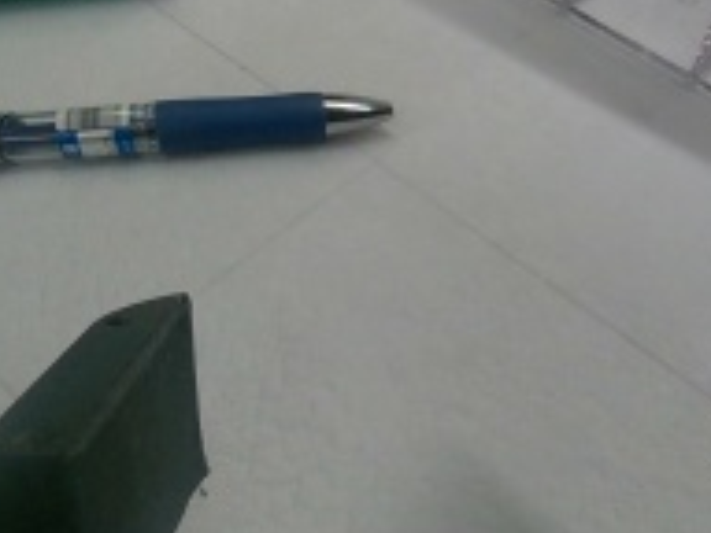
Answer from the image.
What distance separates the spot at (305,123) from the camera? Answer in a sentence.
Seen from the camera, the spot at (305,123) lies at a depth of 7.6 inches.

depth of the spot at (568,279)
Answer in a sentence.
From the lens, the spot at (568,279) is about 6.9 inches away.

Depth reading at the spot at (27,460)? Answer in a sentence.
The camera is separated from the spot at (27,460) by 2.5 inches.

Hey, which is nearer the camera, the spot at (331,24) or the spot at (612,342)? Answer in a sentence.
Of the spot at (331,24) and the spot at (612,342), the one in front from the camera's view is the spot at (612,342).

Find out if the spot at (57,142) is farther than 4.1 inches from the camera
Yes

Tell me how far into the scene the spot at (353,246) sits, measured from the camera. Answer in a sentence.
The camera depth at the spot at (353,246) is 7.1 inches.

